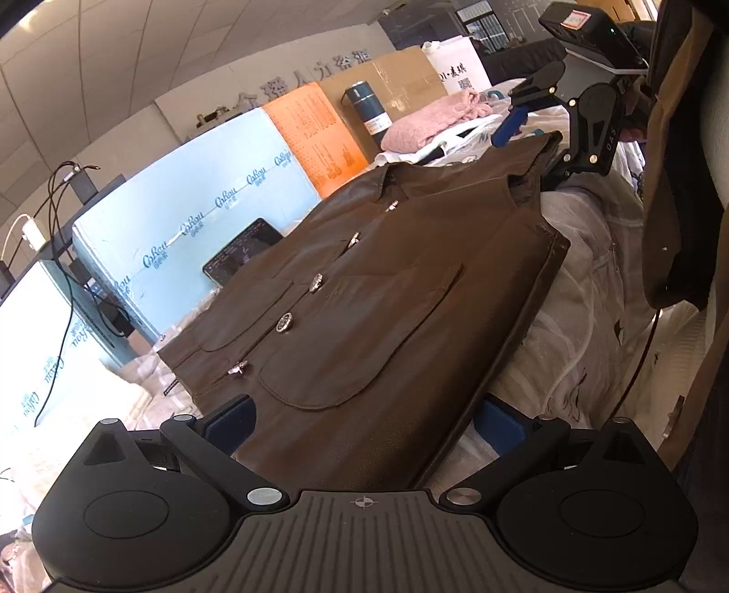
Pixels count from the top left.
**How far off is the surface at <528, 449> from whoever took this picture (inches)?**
Along the camera's viewing axis, the surface at <528, 449> is 3.0 inches out.

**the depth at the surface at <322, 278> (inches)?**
The distance between the lens and the surface at <322, 278> is 12.9 inches.

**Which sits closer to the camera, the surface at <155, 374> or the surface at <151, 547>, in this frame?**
In the comparison between the surface at <155, 374> and the surface at <151, 547>, the closer to the camera is the surface at <151, 547>.

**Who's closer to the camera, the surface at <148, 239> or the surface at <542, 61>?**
Comparing how far the surface at <148, 239> and the surface at <542, 61> are from the camera, the nearer is the surface at <148, 239>.

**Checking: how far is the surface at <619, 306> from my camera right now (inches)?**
The surface at <619, 306> sits 9.8 inches from the camera.

